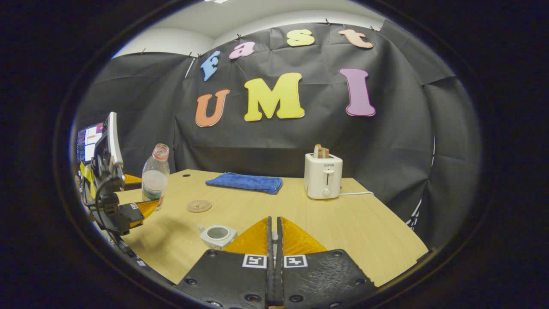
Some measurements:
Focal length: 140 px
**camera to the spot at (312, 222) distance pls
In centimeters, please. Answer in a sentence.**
In camera coordinates, the spot at (312, 222) has a depth of 35.8 centimeters.

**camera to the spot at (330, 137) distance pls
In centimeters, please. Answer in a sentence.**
In camera coordinates, the spot at (330, 137) has a depth of 68.5 centimeters.

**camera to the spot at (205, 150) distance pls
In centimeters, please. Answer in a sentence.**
In camera coordinates, the spot at (205, 150) has a depth of 102.7 centimeters.

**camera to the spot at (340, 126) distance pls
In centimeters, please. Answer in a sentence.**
In camera coordinates, the spot at (340, 126) has a depth of 64.6 centimeters.

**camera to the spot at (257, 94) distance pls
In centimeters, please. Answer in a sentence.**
In camera coordinates, the spot at (257, 94) has a depth of 78.7 centimeters.

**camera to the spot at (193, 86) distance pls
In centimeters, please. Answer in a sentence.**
In camera coordinates, the spot at (193, 86) has a depth of 101.0 centimeters.

